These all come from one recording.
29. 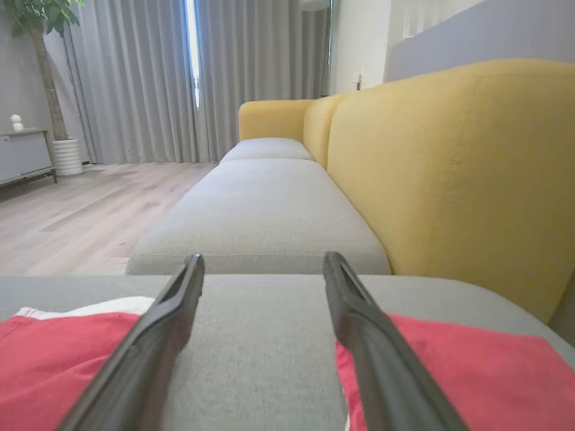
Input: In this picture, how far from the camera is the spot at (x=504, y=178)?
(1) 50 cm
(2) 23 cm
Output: 1
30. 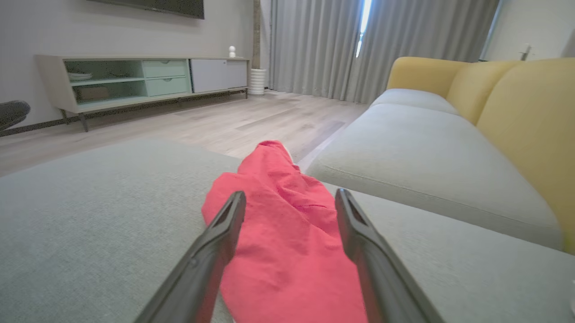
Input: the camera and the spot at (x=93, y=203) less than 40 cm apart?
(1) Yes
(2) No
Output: 1
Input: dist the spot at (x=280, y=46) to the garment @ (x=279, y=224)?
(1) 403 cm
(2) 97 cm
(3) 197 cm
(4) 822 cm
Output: 1
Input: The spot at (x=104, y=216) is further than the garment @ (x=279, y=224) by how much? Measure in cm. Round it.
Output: 4 cm
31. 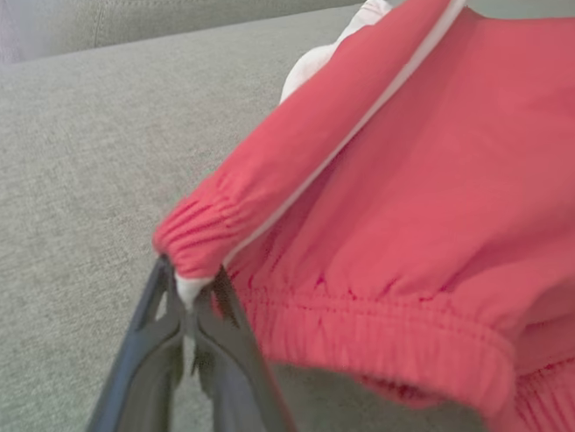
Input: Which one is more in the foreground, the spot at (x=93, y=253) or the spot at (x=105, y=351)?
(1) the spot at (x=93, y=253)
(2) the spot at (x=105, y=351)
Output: 2
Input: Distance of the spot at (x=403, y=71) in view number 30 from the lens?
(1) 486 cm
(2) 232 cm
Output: 2
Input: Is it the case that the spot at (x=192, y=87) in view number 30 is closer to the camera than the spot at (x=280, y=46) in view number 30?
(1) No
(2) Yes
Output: 2
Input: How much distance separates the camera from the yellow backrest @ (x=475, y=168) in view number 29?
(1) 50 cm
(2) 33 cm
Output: 1
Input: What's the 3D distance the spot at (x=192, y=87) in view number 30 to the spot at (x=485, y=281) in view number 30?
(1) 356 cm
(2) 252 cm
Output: 2
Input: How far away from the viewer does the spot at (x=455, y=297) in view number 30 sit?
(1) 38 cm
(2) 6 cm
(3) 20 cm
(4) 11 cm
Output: 3
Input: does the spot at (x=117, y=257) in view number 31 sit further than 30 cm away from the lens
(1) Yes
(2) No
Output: 2
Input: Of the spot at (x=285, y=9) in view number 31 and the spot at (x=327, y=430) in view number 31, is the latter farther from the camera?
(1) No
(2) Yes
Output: 1
